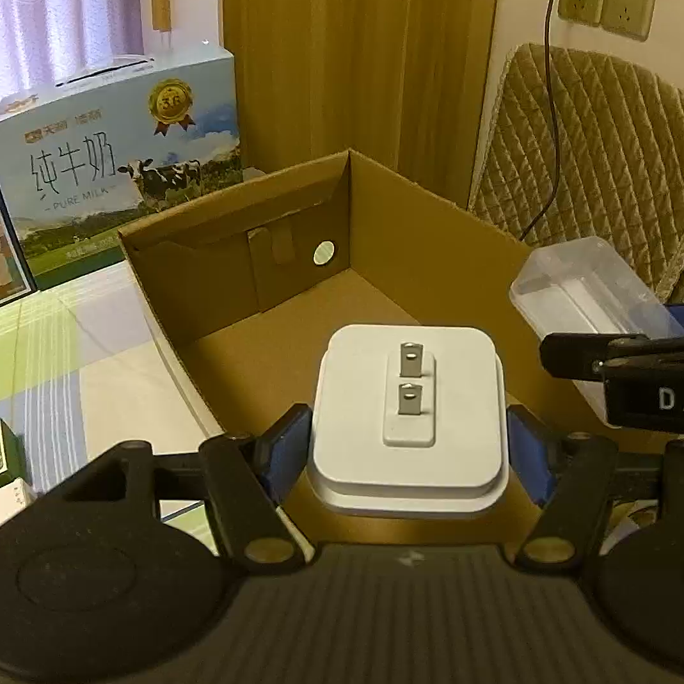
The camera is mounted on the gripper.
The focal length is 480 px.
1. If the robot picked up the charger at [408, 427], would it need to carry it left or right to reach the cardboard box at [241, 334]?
left
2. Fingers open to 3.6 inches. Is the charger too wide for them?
no
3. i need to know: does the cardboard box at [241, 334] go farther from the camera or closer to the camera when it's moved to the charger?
closer
